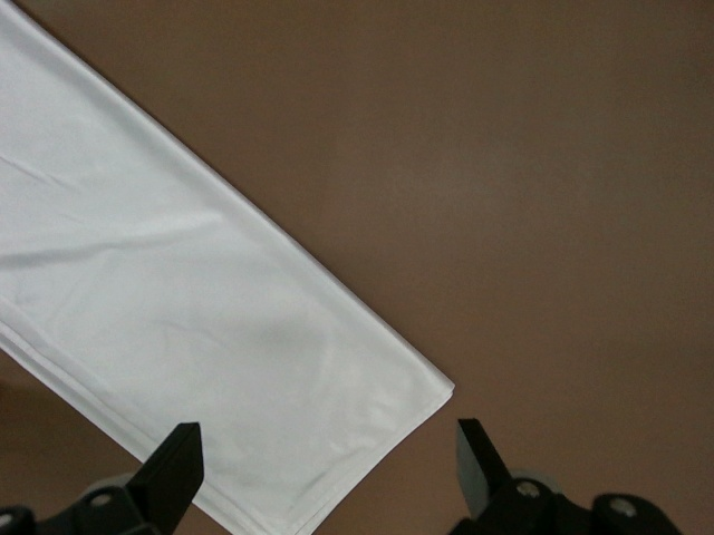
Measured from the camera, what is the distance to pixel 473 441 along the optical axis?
0.427 ft

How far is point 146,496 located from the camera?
0.11 metres

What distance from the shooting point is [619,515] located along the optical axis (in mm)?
92

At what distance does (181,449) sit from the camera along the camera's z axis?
131 millimetres

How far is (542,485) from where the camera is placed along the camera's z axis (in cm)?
10.5

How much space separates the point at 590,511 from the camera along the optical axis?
10.2 centimetres

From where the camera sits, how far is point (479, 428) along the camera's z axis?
139 mm

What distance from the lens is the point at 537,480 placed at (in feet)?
0.35
